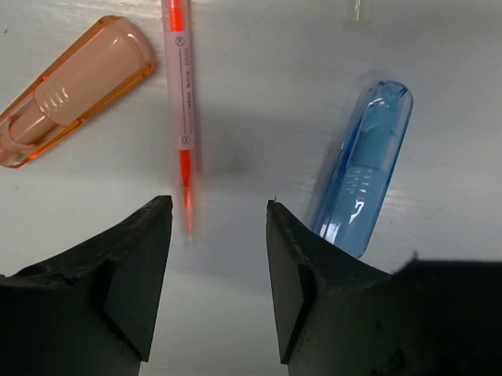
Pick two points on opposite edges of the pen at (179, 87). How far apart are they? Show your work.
True size ≈ 1.0 cm
Opposite edges: (168, 88), (192, 86)
Apparent size = √((192 − 168)² + (88 − 86)²) = 24 px
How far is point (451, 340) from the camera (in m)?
0.030
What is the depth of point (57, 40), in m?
0.148
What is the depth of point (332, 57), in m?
0.152
